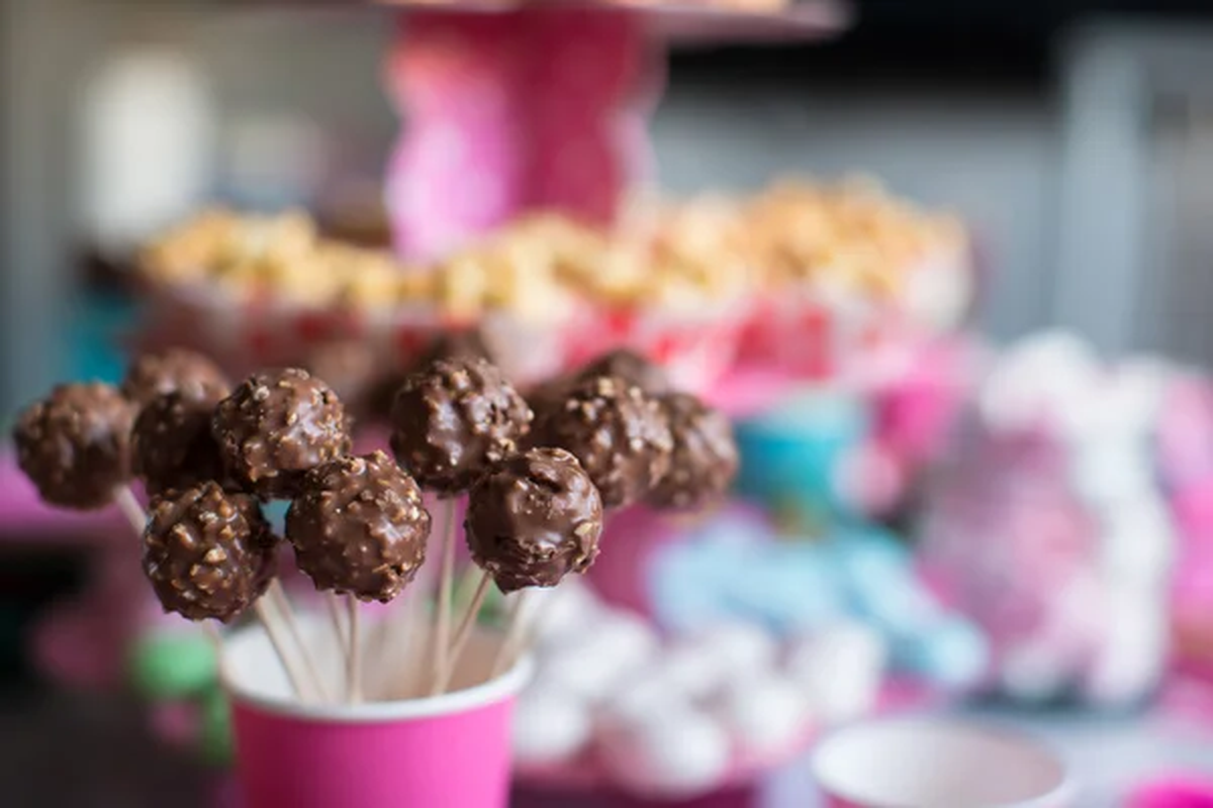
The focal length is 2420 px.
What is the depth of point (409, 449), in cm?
68.1
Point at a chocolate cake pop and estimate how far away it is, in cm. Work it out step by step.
Position in the image: (358, 528)
Endpoints: (342, 457), (379, 600)
Apparent size = √((379 - 342)² + (600 - 457)²) = 148 px
Actual size ≈ 4.0 cm
Depth = focal length · actual size / apparent size = 2420 · 4.0 / 148 = 65.4 cm
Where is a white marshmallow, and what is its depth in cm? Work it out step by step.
Position in the image: (666, 752)
Endpoints: (599, 752), (730, 754)
Apparent size = √((730 - 599)² + (754 - 752)²) = 131 px
Actual size ≈ 4.6 cm
Depth = focal length · actual size / apparent size = 2420 · 4.6 / 131 = 85.0 cm
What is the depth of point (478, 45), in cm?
113.4
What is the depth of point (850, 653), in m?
0.92
